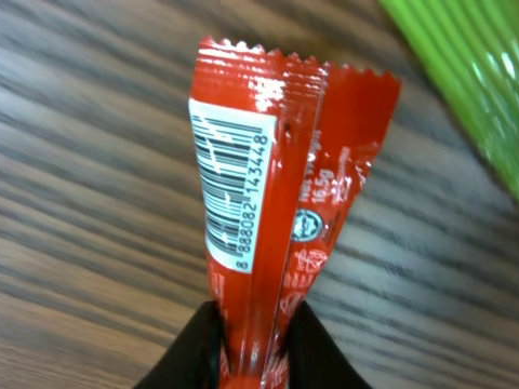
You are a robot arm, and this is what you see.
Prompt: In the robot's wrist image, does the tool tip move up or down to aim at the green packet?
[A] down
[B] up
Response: [B] up

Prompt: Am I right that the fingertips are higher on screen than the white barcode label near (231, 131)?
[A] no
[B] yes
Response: [A] no

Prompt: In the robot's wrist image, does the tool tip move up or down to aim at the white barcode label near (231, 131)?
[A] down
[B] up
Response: [B] up

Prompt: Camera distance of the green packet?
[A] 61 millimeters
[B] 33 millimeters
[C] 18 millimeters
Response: [A] 61 millimeters

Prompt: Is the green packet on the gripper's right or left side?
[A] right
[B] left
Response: [A] right

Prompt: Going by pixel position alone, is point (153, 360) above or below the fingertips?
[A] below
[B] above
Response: [A] below

